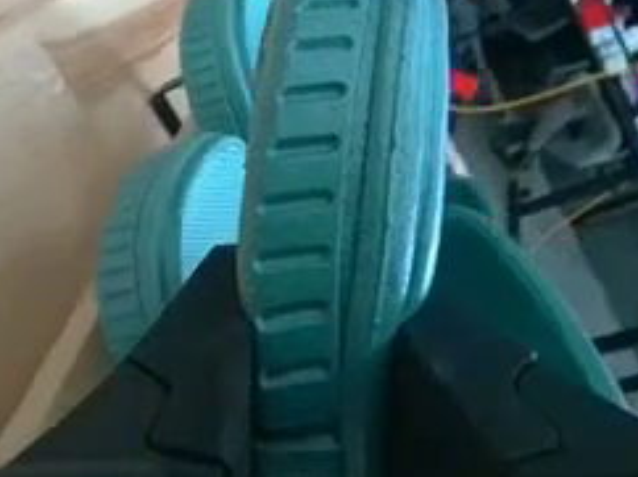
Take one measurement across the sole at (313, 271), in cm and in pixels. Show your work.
True size ~ 2.0 cm
Opposite edges: (239, 265), (431, 281)
Size in pixels = sqrt((431 - 239)**2 + (281 - 265)**2) = 193 px
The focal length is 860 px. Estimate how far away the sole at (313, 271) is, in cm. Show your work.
Depth = focal length * true size / size in pixels = 860 * 2.0 / 193 = 8.9 cm
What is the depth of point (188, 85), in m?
0.28
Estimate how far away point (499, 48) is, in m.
4.61
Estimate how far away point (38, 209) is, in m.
0.29
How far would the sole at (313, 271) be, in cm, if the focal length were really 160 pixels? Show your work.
Depth = focal length * true size / size in pixels = 160 * 2.0 / 193 = 1.7 cm
